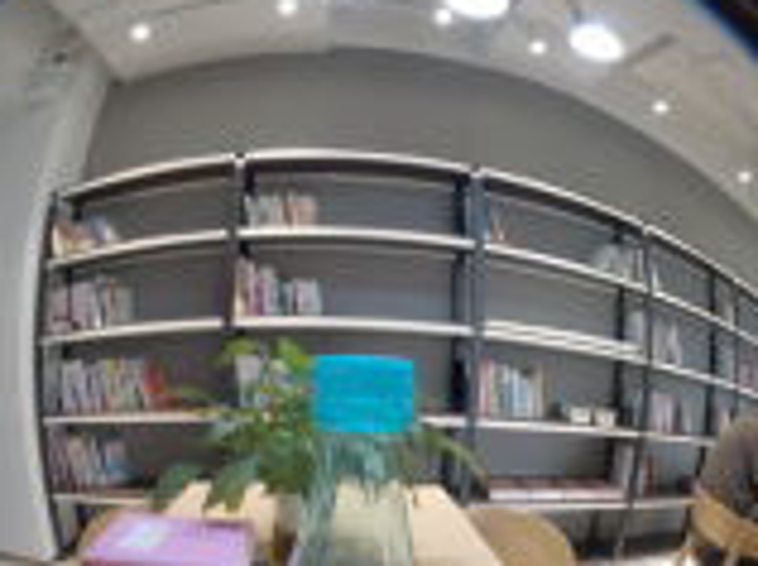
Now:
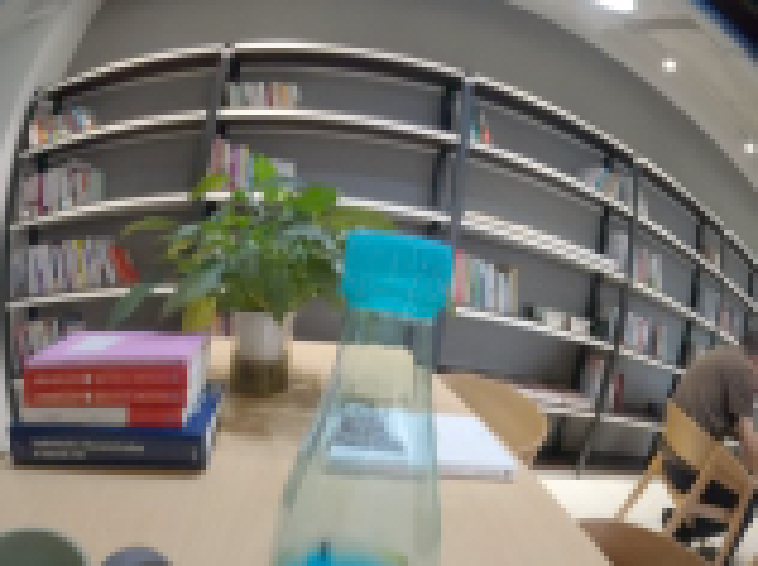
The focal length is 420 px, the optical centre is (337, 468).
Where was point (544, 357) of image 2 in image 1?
[574, 455]
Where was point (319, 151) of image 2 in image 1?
[340, 268]
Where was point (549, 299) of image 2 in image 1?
[574, 396]
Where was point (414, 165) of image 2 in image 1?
[434, 274]
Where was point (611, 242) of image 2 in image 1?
[629, 323]
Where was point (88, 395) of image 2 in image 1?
out of view
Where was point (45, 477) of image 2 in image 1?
out of view
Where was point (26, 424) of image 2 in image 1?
out of view
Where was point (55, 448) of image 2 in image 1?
out of view
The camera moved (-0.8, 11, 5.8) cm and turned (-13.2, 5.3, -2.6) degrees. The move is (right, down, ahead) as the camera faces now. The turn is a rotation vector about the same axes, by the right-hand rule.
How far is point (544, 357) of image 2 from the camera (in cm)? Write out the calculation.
Same point in image 1: (574, 455)
Lens distortion: too large to triangulate
Depth by eye ≈ 218.6 cm
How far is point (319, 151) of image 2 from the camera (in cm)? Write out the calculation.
Same point in image 1: (340, 268)
Lens distortion: too large to triangulate
Depth by eye ≈ 155.7 cm
